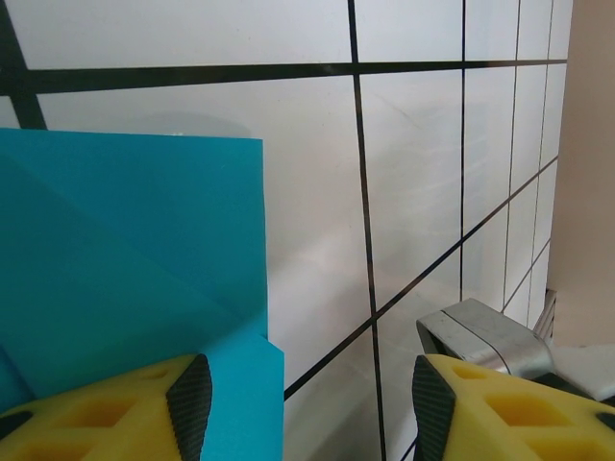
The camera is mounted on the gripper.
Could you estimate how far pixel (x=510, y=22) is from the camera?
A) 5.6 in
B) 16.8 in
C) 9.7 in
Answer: C
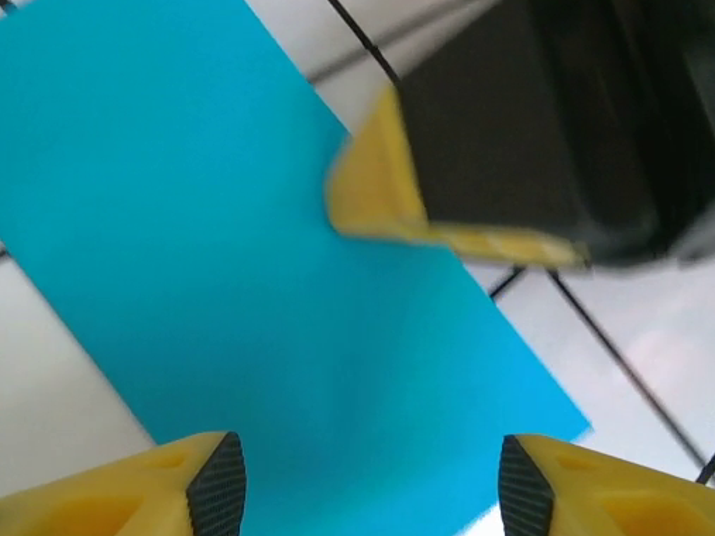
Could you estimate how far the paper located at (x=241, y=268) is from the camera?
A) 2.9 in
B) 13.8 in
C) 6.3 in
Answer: C
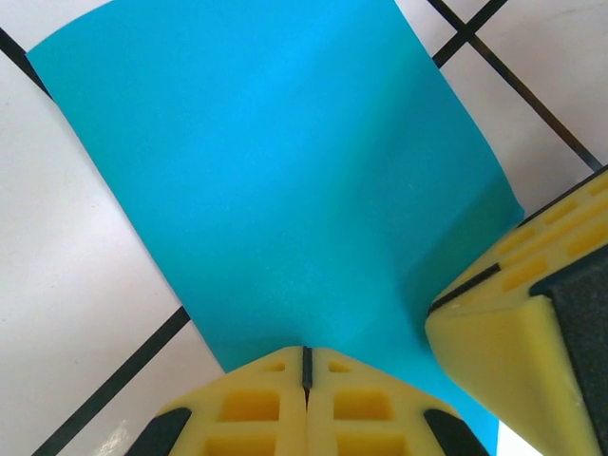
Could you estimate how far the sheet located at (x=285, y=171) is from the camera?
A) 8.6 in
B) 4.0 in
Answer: B
